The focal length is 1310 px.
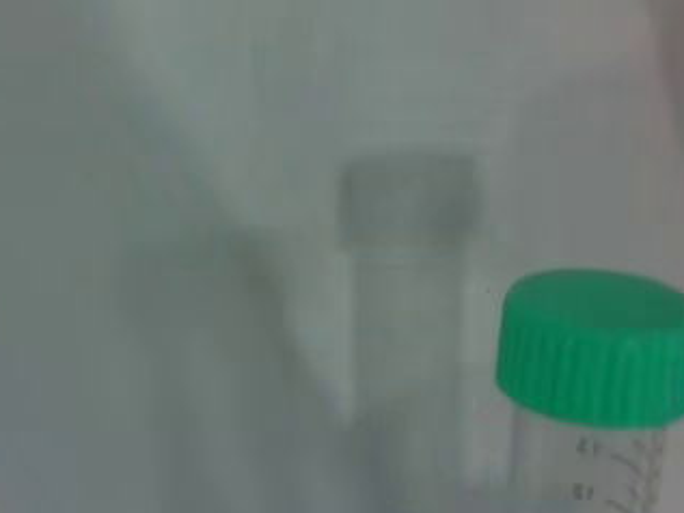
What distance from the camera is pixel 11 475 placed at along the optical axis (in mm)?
179

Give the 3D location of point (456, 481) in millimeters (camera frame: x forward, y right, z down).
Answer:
(204, 17, 34)

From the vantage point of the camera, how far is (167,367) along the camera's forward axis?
0.604ft

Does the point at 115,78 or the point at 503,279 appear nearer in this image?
the point at 115,78

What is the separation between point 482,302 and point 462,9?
43mm

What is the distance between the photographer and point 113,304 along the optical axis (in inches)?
7.07

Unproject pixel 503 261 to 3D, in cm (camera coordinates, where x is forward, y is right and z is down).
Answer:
(19.9, 2.4, 0.1)

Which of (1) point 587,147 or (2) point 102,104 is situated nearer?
(2) point 102,104

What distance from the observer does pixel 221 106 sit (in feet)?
0.59

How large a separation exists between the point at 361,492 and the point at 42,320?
0.183ft

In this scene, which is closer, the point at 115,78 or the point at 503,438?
the point at 115,78

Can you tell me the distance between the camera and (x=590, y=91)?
0.20 m

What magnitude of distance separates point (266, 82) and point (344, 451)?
5.6cm

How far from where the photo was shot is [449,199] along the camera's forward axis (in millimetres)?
193

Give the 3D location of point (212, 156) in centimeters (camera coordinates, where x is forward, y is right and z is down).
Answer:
(18.0, -1.8, -1.4)

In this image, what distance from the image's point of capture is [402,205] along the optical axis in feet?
0.63

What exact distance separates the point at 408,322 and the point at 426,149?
0.03 metres

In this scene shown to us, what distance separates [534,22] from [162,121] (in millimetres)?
55

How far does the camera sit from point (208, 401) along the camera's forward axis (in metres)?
0.19

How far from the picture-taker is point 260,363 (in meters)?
0.19
